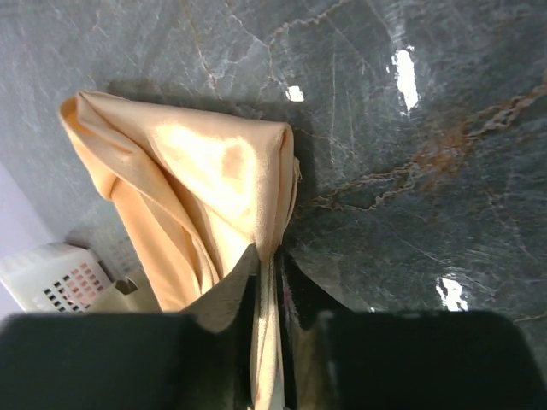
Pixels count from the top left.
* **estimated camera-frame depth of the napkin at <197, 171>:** 147mm
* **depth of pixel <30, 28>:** 215mm
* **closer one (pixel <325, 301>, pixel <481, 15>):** pixel <481, 15>
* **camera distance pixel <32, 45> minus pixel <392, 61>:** 148mm
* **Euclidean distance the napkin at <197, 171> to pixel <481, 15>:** 112mm
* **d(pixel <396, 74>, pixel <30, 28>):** 244mm
